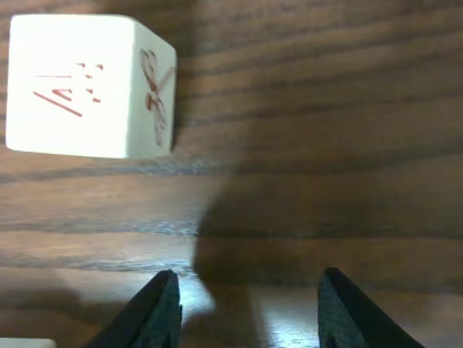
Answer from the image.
The real width of the block at 91,63 is roughly 0.040 meters.
